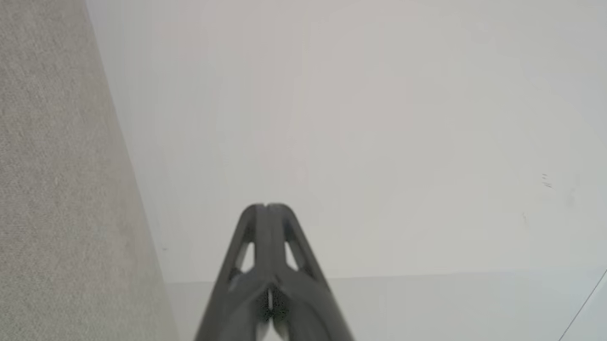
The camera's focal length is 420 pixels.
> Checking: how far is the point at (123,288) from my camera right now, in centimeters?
35 centimeters, roughly.
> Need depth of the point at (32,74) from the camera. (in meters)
Close to 0.23 meters.
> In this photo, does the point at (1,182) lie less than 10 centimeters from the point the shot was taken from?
Nope.
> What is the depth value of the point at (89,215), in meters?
The depth is 0.30 meters.
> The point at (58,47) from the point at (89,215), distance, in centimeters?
approx 12 centimeters
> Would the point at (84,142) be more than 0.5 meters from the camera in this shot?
Nope.
